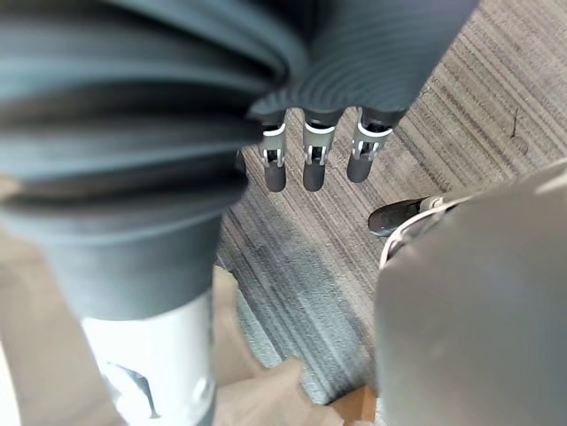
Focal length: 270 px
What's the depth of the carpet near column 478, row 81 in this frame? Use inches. Around 19.0 inches.
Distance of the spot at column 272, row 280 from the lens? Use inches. Around 23.1 inches.
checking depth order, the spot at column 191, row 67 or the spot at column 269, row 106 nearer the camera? The spot at column 191, row 67.
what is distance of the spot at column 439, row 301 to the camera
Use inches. Around 5.3 inches.
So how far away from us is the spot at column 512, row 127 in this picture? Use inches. Around 18.5 inches.
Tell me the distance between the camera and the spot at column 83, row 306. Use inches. Around 2.6 inches.
